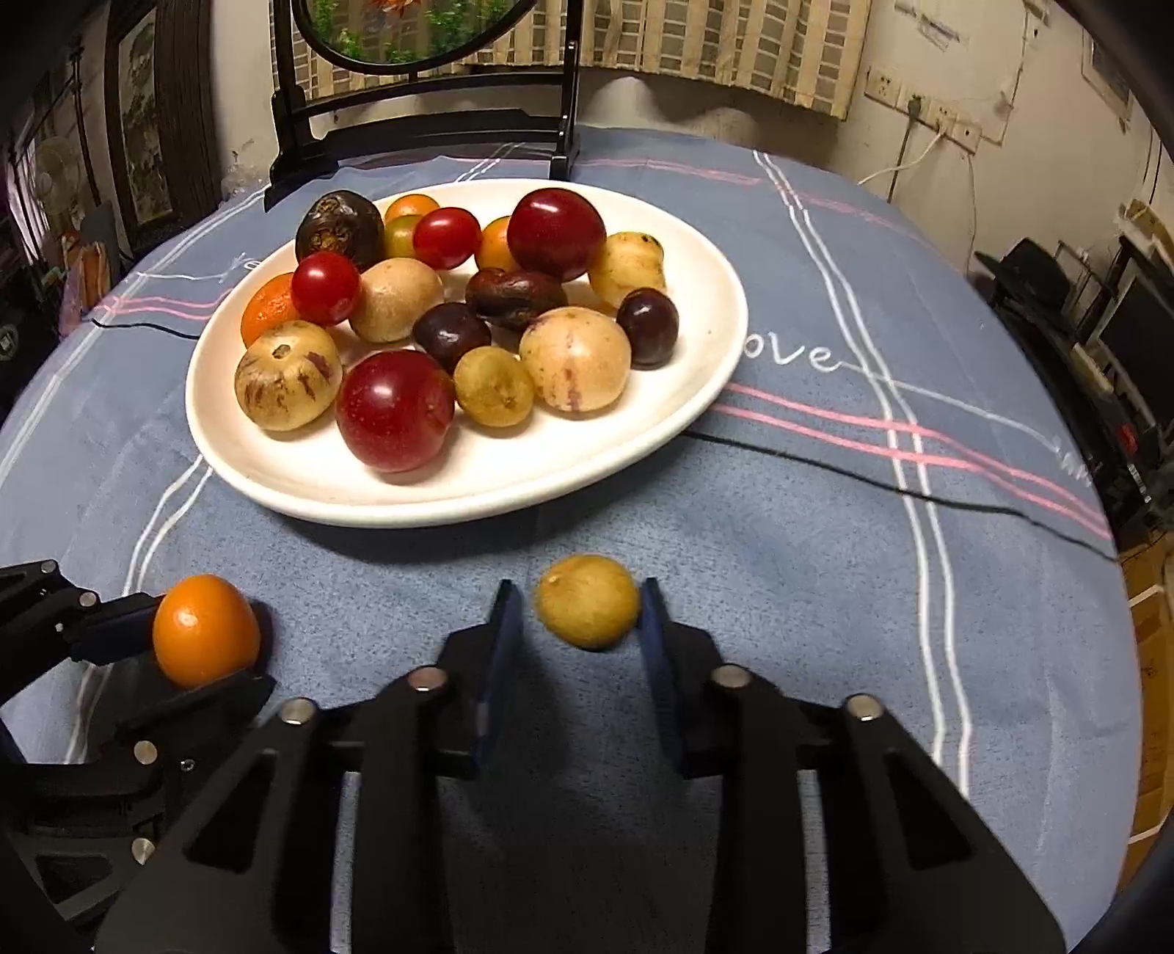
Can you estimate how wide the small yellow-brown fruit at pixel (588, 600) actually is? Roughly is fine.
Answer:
1 inch
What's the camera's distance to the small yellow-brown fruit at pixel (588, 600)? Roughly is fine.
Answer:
4 inches
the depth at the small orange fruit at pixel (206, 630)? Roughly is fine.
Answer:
3 inches
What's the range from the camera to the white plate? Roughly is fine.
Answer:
4 inches
